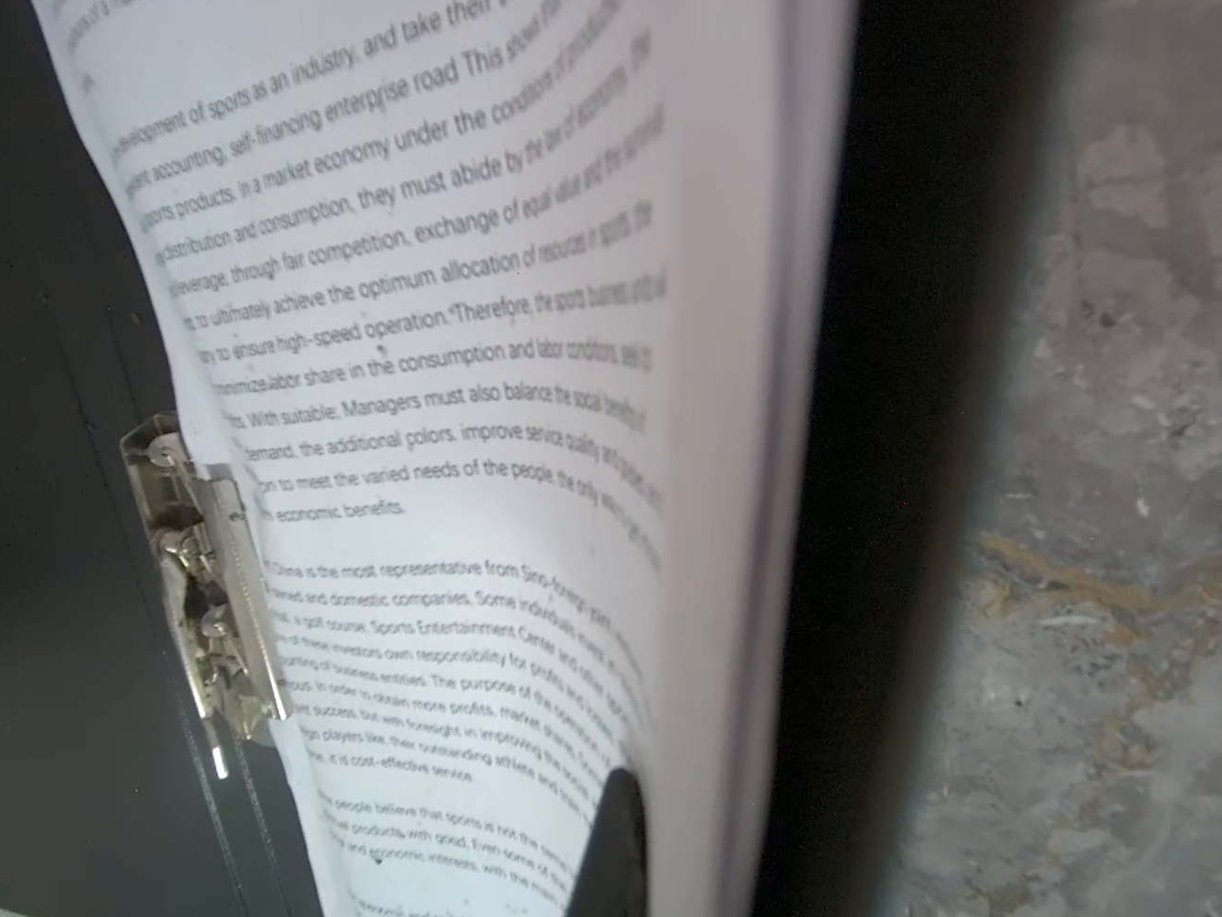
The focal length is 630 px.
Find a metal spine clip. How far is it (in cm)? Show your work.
Pixel: (194, 520)
Endpoints: (165, 414), (253, 739)
Size in pixels = √((253 - 165)² + (739 - 414)²) = 337 px
True size ≈ 9.3 cm
Depth = focal length · true size / size in pixels = 630 · 9.3 / 337 = 17.4 cm
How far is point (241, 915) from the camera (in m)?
0.220
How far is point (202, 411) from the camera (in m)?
0.156
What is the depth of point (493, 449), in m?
0.133
